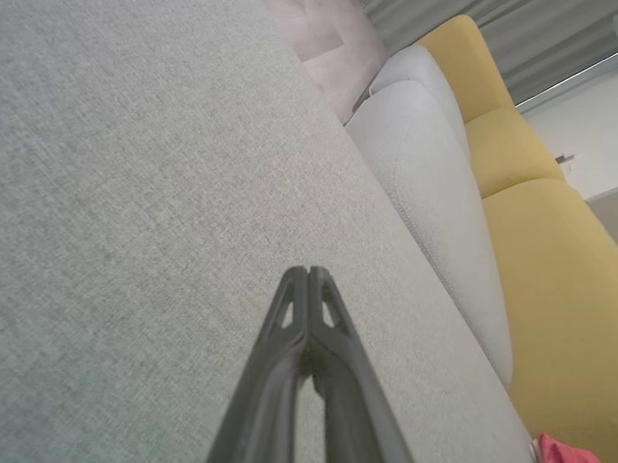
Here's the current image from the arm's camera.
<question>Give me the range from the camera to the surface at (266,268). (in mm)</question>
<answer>Around 195 mm</answer>
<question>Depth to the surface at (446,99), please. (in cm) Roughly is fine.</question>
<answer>Around 188 cm</answer>
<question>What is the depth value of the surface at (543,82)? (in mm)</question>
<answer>Around 3201 mm</answer>
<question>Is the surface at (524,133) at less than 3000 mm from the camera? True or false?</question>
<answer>True</answer>
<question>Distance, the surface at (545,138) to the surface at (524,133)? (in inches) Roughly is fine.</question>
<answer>Around 27 in</answer>
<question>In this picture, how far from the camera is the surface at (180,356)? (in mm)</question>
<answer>Around 141 mm</answer>
